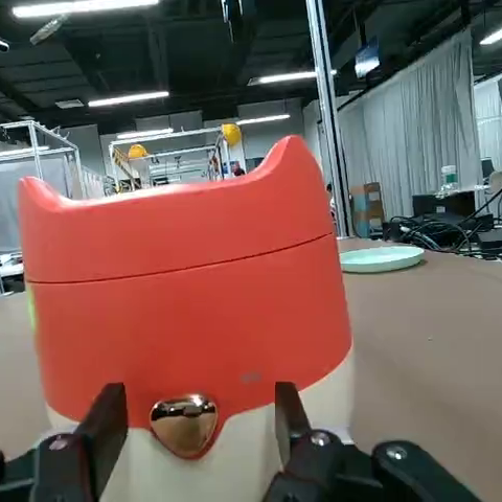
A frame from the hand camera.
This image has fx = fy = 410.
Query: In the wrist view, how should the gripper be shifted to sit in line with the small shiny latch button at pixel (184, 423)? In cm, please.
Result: 0.7 cm to the left; 1.1 cm down.
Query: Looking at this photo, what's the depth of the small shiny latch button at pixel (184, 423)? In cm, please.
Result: 15.5 cm.
